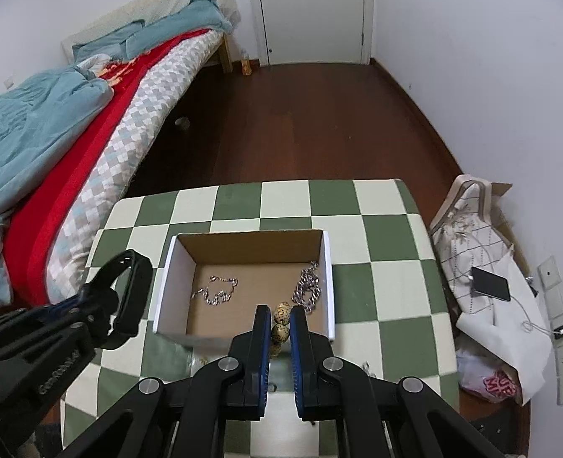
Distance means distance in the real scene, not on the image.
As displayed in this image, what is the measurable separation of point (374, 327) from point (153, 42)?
1.897 meters

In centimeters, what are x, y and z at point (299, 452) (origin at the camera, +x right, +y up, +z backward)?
(2.0, -24.5, -20.6)

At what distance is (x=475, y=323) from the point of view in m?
0.472

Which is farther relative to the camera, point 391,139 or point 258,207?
point 391,139

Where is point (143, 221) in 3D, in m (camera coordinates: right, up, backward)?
(-0.244, 0.016, -0.413)

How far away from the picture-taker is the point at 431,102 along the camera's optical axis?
111.4 centimetres

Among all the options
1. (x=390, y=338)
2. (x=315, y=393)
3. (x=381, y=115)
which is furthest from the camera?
(x=381, y=115)

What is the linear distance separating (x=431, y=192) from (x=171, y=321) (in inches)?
43.73

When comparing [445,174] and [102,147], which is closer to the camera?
[102,147]

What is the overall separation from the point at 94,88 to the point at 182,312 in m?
0.848

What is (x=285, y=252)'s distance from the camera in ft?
1.057

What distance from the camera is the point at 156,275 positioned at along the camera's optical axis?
349mm

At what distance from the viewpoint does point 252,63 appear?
1.901m

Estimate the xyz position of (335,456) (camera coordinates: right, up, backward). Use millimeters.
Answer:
(62, -250, -199)

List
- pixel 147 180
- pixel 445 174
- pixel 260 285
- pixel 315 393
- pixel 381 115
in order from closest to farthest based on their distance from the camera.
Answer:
pixel 315 393
pixel 260 285
pixel 445 174
pixel 147 180
pixel 381 115

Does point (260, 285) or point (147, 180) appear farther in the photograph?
point (147, 180)

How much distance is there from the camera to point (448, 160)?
104.9 cm

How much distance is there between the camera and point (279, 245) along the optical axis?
311 mm

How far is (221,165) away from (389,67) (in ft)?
4.846

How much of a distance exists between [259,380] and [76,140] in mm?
832

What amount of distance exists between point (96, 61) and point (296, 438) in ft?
7.211

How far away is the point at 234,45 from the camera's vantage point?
5.710 ft

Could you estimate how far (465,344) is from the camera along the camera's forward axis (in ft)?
1.803
